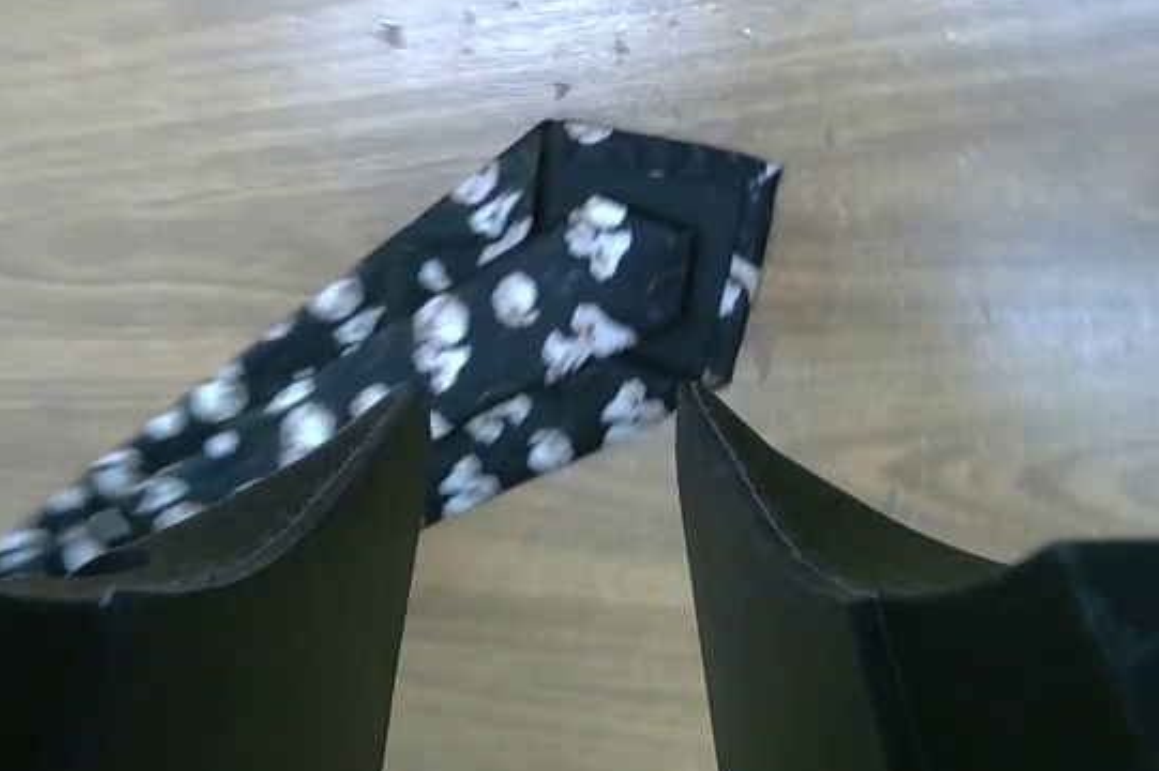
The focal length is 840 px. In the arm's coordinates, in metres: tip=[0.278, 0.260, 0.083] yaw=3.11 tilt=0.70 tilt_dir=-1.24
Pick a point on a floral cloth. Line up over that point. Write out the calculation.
Floral cloth: at (581, 279)
Spot straight below the gripper: (633, 317)
Error right in the picture ≈ -0.013 m
Error up in the picture ≈ 0.010 m
Picture right, in the arm's axes = (cos(yaw), sin(yaw)) = (cos(3.11), sin(3.11)) = (-1.000, 0.032)
Picture up, in the arm's axes = (-sin(yaw), cos(yaw)) = (-0.032, -1.000)
Move = error right × picture right + error up × picture up = -0.013 × (-1.000, 0.032) + 0.010 × (-0.032, -1.000) = (0.013, -0.010) m
Goal = tip + move = (0.278, 0.260) + (0.013, -0.010) = (0.291, 0.250) m
Length of the move = √(0.013² + (-0.010)²) = 0.016 m
Lined up to begin with (within 0.02 m)? 0.016 < 0.02, so yes
